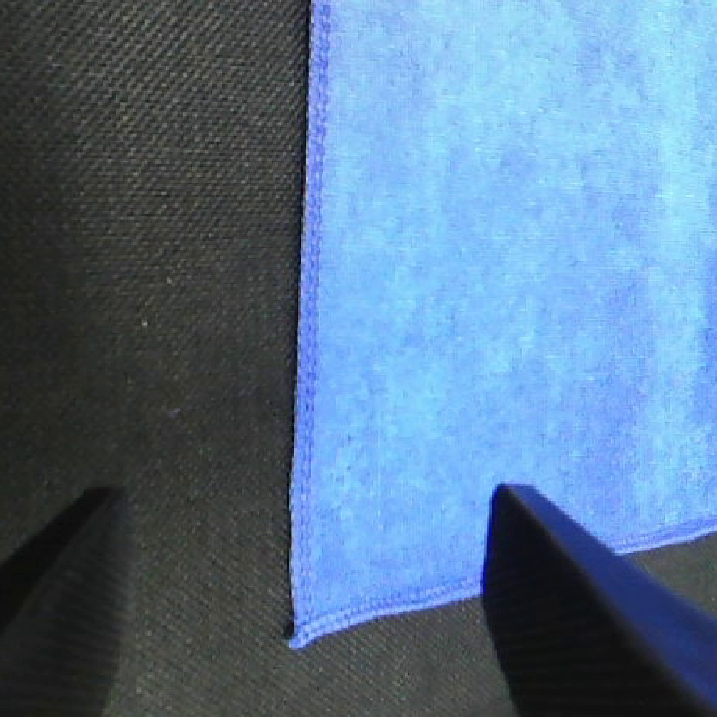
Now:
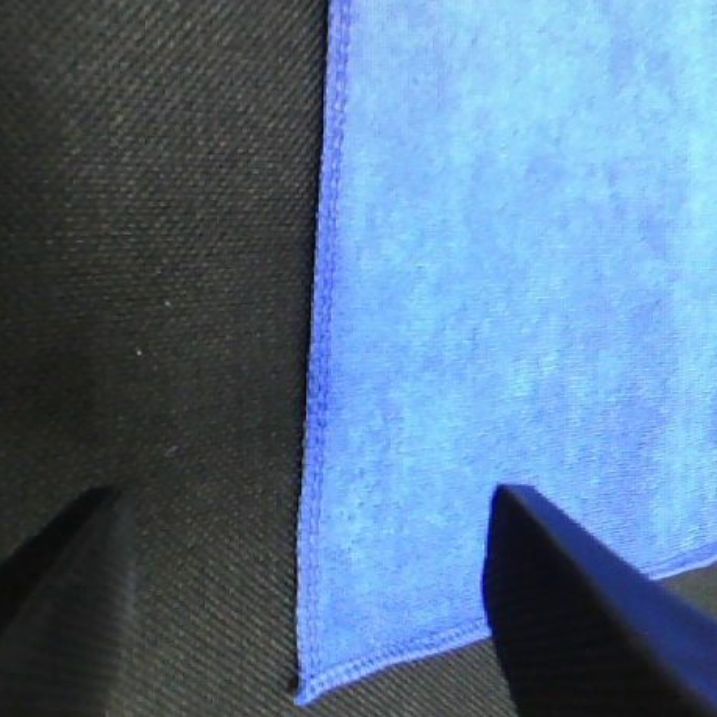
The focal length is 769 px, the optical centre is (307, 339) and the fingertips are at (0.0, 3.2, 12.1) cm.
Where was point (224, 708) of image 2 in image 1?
[225, 648]
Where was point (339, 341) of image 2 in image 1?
[326, 317]
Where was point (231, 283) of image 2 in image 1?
[227, 264]
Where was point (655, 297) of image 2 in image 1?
[630, 282]
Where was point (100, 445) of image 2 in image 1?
[112, 405]
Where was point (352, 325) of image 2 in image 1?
[337, 303]
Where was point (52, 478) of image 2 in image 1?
[70, 432]
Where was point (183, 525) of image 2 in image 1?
[186, 480]
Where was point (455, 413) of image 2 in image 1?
[436, 386]
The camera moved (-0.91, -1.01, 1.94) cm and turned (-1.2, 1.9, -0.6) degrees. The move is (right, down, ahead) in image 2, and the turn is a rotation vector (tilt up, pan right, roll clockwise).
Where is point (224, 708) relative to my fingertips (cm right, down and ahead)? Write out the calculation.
Same point in image 1: (225, 648)
Lens distortion: small
Corrected for the turn = (225, 648) rotated by (1.2, -1.9, 0.6) degrees = (197, 630)
Parallax in y = 630 - 708 = -78 px
Pixels from centre = 630 - 339 = 291 px
Depth = (focal length · move down - pixels from centre · move ahead) / parallax = (769 · (-1.01) - 291 · 1.94) / (-78) = (-776.69 - 564.54) / (-78) = -1341.23 / (-78) = 17.2 cm
Right of the camera = (x - centre x) · depth / focal length = (224 - 307) · 17.2 / 769 = -1.9 cm
Down from the camera = (y - centre y) · depth / focal length = (708 - 339) · 17.2 / 769 = 8.3 cm
Offset = (right, down, depth) - fingertips = (-1.9, 8.3, 17.2) - (0.0, 3.2, 12.1) = (-1.9, 5.1, 5.1) cm
Would closing now pinch that exact spot? no
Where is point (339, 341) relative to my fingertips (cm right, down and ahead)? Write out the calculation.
Same point in image 1: (326, 317)
Lens distortion: small
Corrected for the turn = (326, 317) rotated by (1.2, -1.9, 0.6) degrees = (301, 301)
Parallax in y = 301 - 341 = -40 px
Pixels from centre = 301 - 339 = -38 px
Depth = (focal length · move down - pixels from centre · move ahead) / parallax = (769 · (-1.01) - (-38) · 1.94) / (-40) = (-776.69 - (-73.72)) / (-40) = -702.97 / (-40) = 17.6 cm
Right of the camera = (x - centre x) · depth / focal length = (339 - 307) · 17.6 / 769 = 0.7 cm
Down from the camera = (y - centre y) · depth / focal length = (341 - 339) · 17.6 / 769 = 0.0 cm
Offset = (right, down, depth) - fingertips = (0.7, 0.0, 17.6) - (0.0, 3.2, 12.1) = (0.7, -3.2, 5.5) cm
Would closing now pinch that exact spot? no
